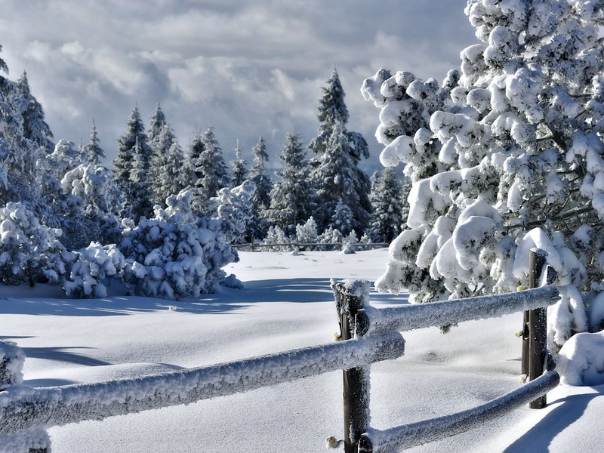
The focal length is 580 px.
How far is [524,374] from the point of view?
16.3 feet

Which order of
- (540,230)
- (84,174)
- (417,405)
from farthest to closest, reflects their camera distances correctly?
(84,174)
(540,230)
(417,405)

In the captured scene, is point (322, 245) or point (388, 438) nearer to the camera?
point (388, 438)

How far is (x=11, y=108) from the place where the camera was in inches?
674

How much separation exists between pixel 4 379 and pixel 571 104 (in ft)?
18.6

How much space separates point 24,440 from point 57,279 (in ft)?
36.5

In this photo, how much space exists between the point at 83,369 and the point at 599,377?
4.53 meters

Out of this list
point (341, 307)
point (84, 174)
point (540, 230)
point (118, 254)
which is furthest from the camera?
point (84, 174)

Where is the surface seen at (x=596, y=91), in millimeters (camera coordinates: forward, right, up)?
(6338, 3156, 1447)

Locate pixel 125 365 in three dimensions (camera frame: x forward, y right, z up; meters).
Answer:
(5.54, -1.69, -1.33)

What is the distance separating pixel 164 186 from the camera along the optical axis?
1901 inches

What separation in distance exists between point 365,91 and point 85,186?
13797 mm

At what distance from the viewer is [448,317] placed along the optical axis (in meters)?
3.31

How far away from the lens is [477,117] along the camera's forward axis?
6398 millimetres

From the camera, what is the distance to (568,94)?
6046 mm

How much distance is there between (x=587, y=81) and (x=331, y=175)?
37710mm

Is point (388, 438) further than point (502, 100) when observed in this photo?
No

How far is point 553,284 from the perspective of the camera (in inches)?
212

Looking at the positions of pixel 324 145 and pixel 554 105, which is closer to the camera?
pixel 554 105

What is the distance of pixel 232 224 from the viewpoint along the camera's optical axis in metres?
14.8

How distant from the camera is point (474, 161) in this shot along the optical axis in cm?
638

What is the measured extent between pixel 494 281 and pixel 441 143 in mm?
1706

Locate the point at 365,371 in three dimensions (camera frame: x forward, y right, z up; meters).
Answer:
(2.81, 0.30, -0.69)
